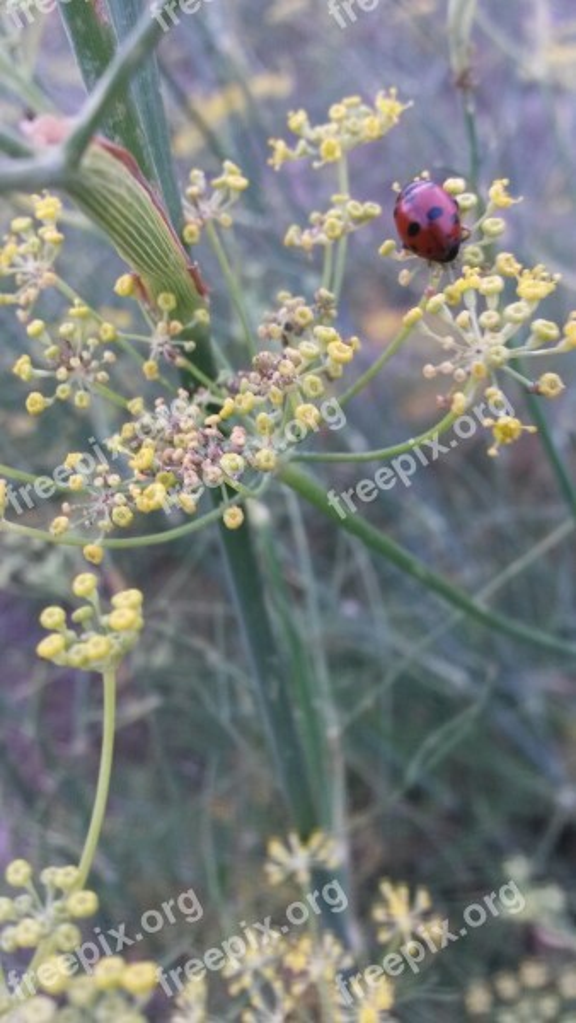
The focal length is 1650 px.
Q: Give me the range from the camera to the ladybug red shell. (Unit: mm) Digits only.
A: 132
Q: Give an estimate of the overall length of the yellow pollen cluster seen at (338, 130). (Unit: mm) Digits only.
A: 12
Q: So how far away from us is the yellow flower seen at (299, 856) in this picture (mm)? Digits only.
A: 156
